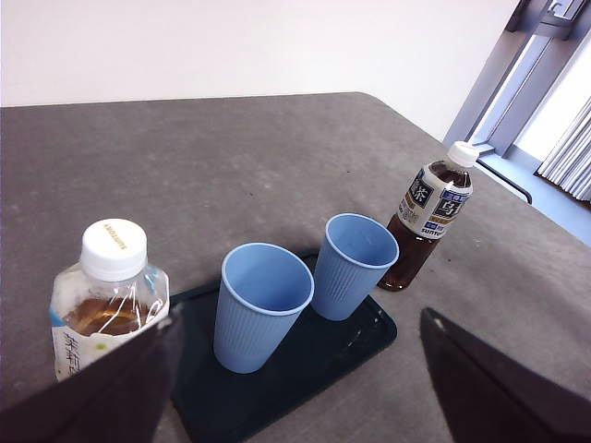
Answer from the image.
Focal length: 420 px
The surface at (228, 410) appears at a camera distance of 0.377 meters.
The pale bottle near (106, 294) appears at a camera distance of 0.219 meters.
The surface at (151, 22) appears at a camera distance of 0.672 meters.
